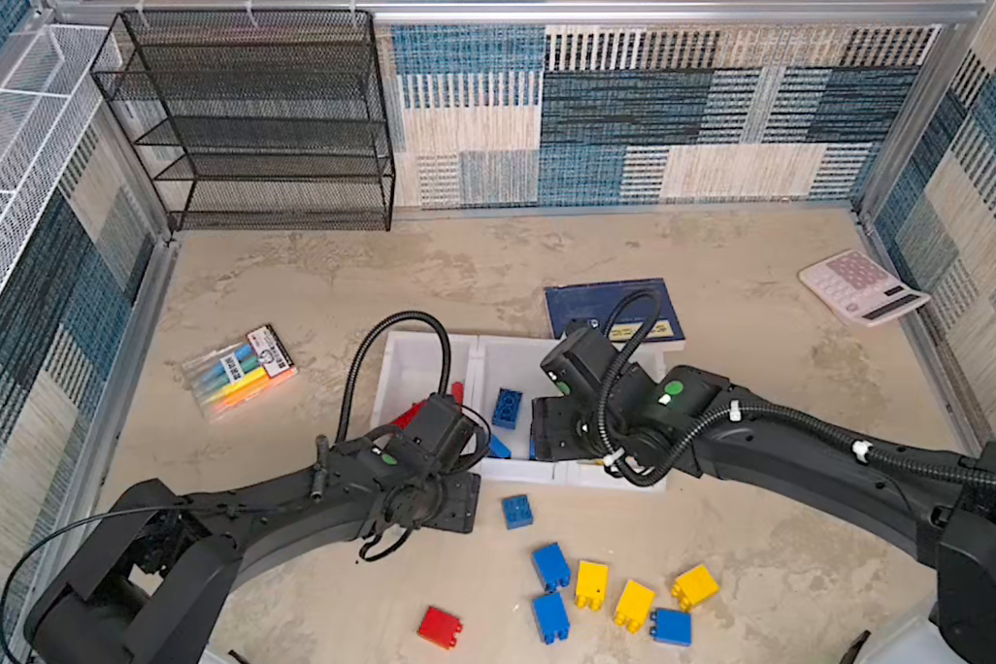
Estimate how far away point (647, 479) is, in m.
0.588
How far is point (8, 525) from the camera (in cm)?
86.1
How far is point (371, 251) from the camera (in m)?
1.179
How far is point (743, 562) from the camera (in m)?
0.868
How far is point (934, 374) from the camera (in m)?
1.082
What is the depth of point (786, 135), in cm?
116.1
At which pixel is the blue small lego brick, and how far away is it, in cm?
(517, 510), 89.3 cm
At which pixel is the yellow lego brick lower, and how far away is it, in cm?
(635, 604), 81.5 cm
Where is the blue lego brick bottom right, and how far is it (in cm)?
(676, 627), 81.7 cm
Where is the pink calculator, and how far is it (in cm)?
(871, 294), 108.8 cm
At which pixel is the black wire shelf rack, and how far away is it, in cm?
(233, 117), 111.2 cm
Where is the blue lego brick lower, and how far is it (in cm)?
(553, 623), 80.4 cm
